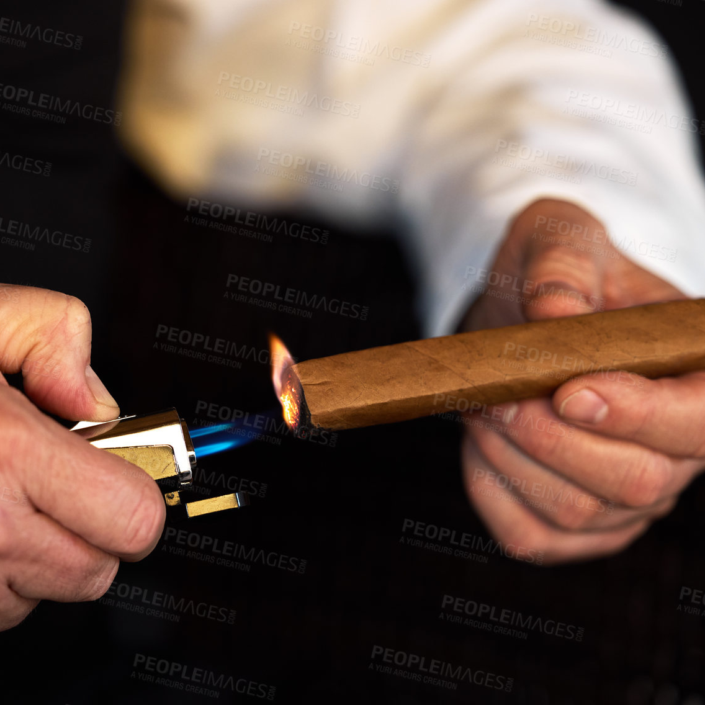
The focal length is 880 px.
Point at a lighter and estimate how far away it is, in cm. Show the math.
Location: (159, 457)
Edge pixels: (84, 421), (230, 509)
Apparent size = sqrt((230 - 84)^2 + (509 - 421)^2) = 170 px
True size: about 5.5 cm
Depth = focal length * true size / apparent size = 880 * 5.5 / 170 = 28.5 cm
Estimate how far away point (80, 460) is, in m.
0.269
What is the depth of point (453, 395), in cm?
28.5
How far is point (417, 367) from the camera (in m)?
0.285
